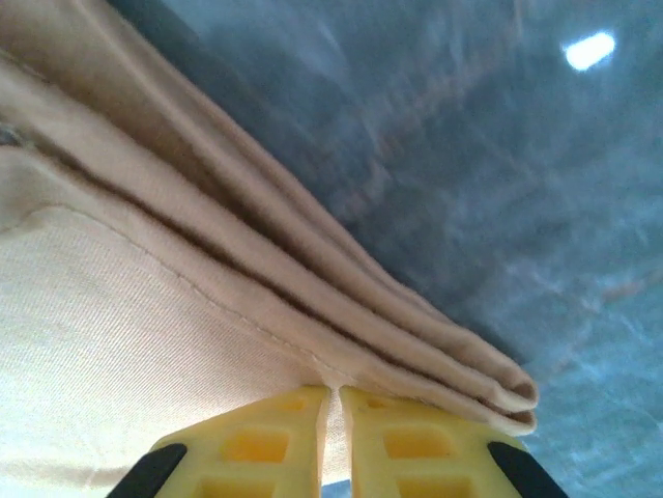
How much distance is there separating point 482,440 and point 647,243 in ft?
0.127

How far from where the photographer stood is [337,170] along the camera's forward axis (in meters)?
0.054

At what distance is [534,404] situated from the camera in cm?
8.2

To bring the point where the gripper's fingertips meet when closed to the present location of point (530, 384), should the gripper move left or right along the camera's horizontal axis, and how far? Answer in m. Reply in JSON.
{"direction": "right", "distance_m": 0.038}

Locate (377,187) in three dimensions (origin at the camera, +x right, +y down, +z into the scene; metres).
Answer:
(0.006, -0.008, 0.055)

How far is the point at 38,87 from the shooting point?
0.046 metres

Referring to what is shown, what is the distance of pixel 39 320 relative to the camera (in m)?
0.067

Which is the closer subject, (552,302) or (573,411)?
(552,302)

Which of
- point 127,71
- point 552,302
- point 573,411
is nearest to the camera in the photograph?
point 127,71

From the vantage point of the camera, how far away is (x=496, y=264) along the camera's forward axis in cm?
6.3

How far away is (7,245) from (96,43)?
0.105ft

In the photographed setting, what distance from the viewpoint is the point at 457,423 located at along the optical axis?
0.069m

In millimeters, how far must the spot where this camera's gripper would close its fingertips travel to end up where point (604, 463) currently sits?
78

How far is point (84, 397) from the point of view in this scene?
0.082 metres

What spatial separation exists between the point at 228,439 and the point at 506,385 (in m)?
0.054

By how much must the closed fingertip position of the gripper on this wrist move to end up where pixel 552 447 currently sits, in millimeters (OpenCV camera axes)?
(56, 17, 11)

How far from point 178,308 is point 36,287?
22 mm

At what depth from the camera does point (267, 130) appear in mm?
50

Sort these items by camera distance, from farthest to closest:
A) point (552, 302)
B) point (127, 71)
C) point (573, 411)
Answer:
point (573, 411) → point (552, 302) → point (127, 71)

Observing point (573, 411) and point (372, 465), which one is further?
point (573, 411)

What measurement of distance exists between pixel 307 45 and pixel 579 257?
5.0cm

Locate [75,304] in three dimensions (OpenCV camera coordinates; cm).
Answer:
(-4.1, 0.9, 6.3)

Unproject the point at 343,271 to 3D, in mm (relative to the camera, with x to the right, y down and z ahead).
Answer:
(1, 4, 61)

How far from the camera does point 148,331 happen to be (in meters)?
0.065

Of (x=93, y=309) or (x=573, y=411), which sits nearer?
(x=93, y=309)

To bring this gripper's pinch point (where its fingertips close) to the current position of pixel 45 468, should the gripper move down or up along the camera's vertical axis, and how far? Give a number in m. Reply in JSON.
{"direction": "down", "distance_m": 0.021}
